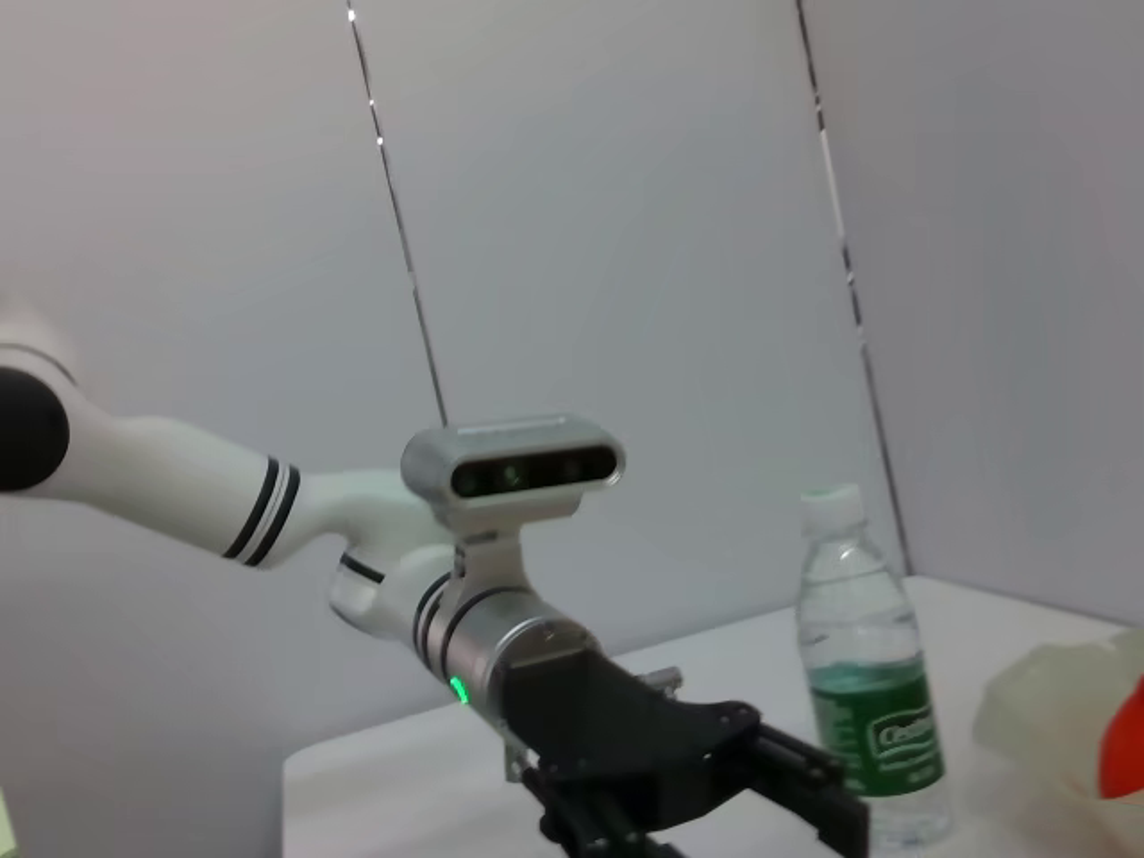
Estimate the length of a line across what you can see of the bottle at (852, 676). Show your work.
Real size ≈ 5.8 cm
Endpoints: (808, 686), (925, 661)
Size in the image = √((925 − 808)² + (686 − 661)²) = 120 px
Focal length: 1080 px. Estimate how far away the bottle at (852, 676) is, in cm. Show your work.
Distance = focal length × real size ÷ size in the image = 1080 × 5.8 ÷ 120 = 52.2 cm
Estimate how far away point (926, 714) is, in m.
0.53
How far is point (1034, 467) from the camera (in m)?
0.83
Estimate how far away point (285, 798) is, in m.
0.78
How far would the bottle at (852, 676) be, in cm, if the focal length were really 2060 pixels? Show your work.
Distance = focal length × real size ÷ size in the image = 2060 × 5.8 ÷ 120 = 99.6 cm
